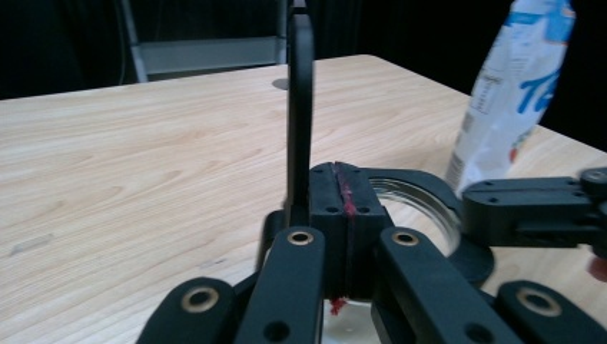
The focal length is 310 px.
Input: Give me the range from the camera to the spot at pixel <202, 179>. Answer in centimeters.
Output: 28.2 centimeters
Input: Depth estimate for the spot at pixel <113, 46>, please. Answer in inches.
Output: 56.6 inches
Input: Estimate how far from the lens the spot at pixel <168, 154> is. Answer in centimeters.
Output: 31.1 centimeters
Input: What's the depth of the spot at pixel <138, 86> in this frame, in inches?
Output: 17.1 inches
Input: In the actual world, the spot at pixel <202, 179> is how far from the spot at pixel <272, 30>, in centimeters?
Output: 163.0 centimeters
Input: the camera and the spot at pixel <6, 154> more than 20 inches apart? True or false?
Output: false
